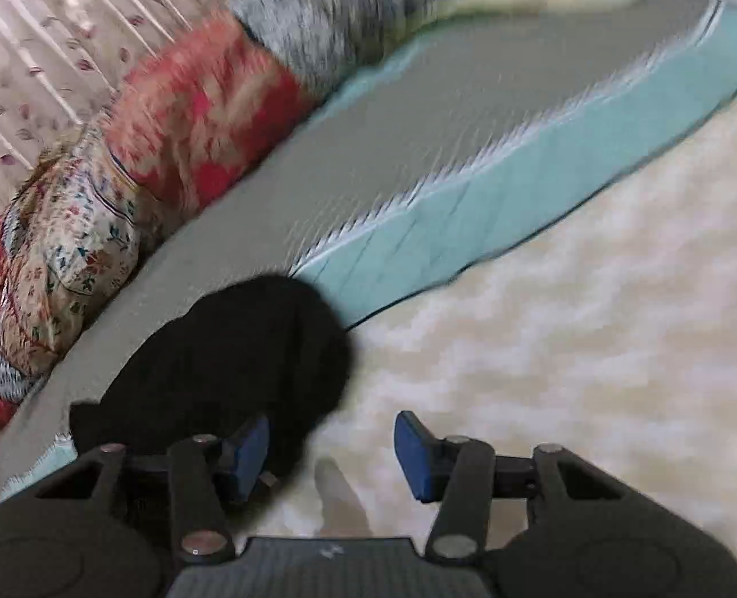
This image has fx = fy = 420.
depth from camera for pixel (275, 102)
Depth: 17.3 inches.

I'd like the distance from the camera to pixel (245, 586).
1.7 inches.

What's the range from the camera to pixel (38, 259)?
Close to 16.6 inches.

How much more depth does pixel (356, 33) have than pixel (656, 382)?
12.6 inches more distance.

Do you think pixel (281, 41) or pixel (267, 269) is closer to the camera?
Looks like pixel (267, 269).

